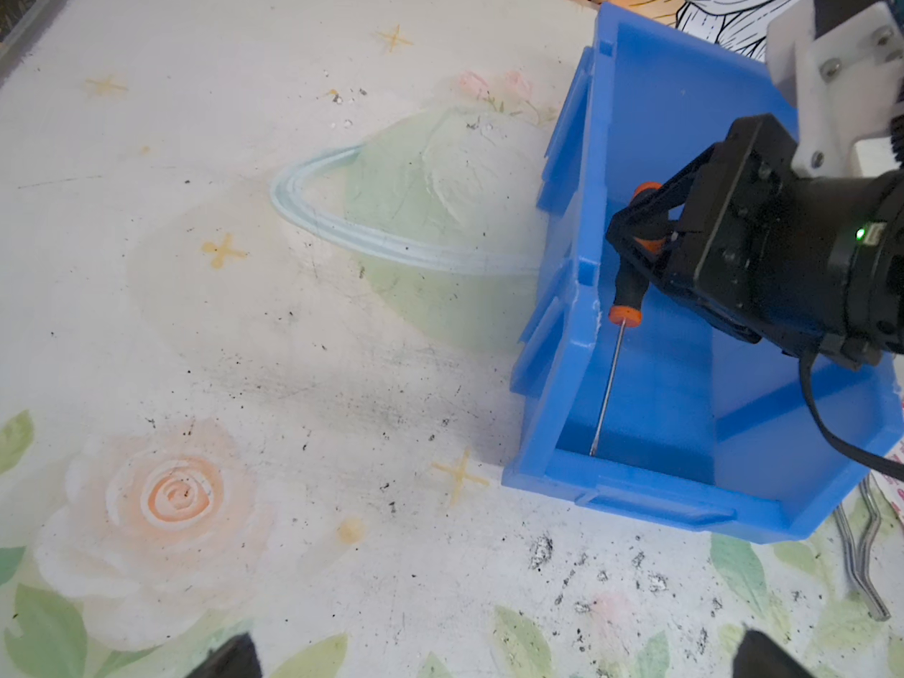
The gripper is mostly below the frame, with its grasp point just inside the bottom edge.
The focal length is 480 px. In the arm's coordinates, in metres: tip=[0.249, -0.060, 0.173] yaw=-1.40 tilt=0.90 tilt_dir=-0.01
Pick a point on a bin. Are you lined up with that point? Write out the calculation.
Bin: pixel (791, 452)
Going straight down, the gripper lands at: (424, 641)
Error right in the image ≈ 0.182 m
Error up in the image ≈ 0.082 m
Image right, in the arm's axes = (cos(yaw), sin(yaw)) = (cos(-1.40), sin(-1.40)) = (0.170, -0.985)
Image up, in the arm's axes = (-sin(yaw), cos(yaw)) = (0.985, 0.170)
Move = error right × image right + error up × image up = 0.182 × (0.170, -0.985) + 0.082 × (0.985, 0.170) = (0.112, -0.165) m
New position = tip + move = (0.249, -0.060) + (0.112, -0.165) = (0.361, -0.225) m
Length of the move = √(0.112² + (-0.165)²) = 0.199 m
Lined up (within 0.02 m)? 0.199 ≥ 0.02, so no
